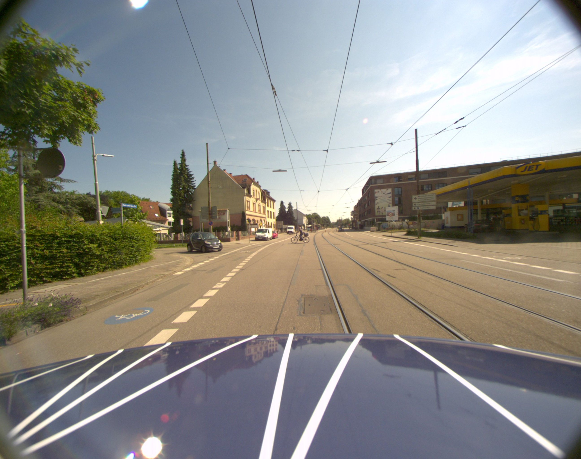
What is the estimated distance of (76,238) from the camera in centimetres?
719

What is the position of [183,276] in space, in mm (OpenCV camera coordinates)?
(-4250, 1754, 8054)

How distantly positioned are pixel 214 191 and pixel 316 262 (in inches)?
1570

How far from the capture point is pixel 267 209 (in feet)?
198

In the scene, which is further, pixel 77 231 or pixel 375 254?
pixel 375 254

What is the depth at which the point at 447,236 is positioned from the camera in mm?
19528

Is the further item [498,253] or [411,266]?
[498,253]

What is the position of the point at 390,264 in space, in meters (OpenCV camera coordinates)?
(4.19, 1.38, 8.64)

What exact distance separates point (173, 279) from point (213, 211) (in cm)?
1811

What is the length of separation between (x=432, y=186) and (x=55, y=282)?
7522 cm

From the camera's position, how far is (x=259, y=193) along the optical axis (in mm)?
53022

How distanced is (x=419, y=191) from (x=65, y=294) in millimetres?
73236

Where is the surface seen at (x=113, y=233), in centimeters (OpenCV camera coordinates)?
(-753, 6, 862)

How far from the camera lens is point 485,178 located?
1768cm

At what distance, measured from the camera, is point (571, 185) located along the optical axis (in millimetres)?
22037

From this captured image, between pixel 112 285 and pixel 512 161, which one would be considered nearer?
pixel 112 285

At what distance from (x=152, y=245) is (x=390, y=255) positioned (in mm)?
13262

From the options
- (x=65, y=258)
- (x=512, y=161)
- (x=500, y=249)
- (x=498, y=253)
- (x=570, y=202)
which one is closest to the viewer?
(x=65, y=258)

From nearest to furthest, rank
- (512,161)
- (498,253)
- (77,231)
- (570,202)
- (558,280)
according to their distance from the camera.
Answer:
(558,280) → (77,231) → (498,253) → (570,202) → (512,161)

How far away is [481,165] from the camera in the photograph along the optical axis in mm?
56891

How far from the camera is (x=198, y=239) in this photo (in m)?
15.1

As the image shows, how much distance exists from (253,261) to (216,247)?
599 centimetres

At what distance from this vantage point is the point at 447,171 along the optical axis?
59.5m
